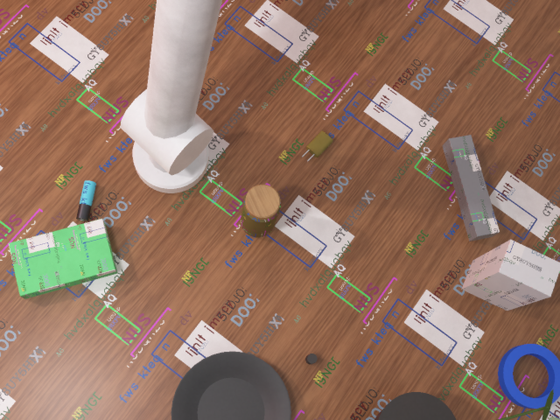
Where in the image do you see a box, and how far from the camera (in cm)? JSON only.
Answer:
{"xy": [470, 188], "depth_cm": 131.3}

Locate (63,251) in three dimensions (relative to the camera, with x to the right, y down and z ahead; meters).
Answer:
(-0.367, 0.070, 1.215)

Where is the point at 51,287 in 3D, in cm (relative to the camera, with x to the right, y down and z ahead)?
(-38.2, 12.9, 119.8)

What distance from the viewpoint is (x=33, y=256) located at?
3.964 feet

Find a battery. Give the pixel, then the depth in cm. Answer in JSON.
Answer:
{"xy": [86, 200], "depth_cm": 125.8}

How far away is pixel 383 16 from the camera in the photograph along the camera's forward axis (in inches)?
56.58

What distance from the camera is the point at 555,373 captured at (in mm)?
1254

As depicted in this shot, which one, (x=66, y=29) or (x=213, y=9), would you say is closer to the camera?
(x=213, y=9)

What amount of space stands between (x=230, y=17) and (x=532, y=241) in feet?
2.36

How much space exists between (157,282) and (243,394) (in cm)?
24.3

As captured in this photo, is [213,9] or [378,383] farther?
[378,383]

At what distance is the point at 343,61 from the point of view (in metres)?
1.40

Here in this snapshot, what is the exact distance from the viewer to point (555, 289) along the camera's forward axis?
132.0 cm

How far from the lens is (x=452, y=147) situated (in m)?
1.33

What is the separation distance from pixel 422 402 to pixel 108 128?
729mm

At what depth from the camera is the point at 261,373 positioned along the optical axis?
1214mm

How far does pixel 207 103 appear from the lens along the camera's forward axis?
4.431 feet

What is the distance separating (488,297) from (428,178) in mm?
247

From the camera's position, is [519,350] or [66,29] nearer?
[519,350]
